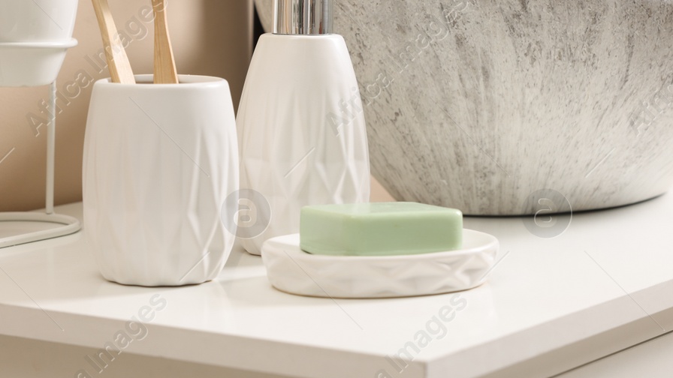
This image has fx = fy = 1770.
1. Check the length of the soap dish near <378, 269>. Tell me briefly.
Somewhere around 4.7 inches.
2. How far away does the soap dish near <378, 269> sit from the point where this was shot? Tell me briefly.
36.3 inches.
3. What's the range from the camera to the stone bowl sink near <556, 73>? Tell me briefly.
Its depth is about 42.0 inches.
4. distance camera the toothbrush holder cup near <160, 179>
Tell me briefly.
36.5 inches or so.
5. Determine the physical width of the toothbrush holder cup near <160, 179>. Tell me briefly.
I'd put it at 3.2 inches.
